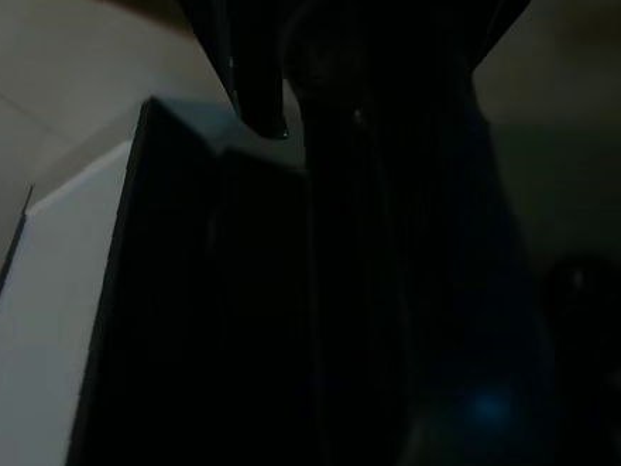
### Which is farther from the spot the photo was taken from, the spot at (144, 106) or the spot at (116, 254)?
spot at (144, 106)

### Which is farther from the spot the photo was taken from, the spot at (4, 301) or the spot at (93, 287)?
spot at (4, 301)

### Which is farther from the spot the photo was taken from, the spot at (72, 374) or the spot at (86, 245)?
spot at (86, 245)

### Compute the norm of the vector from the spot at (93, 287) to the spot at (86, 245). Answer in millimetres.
96

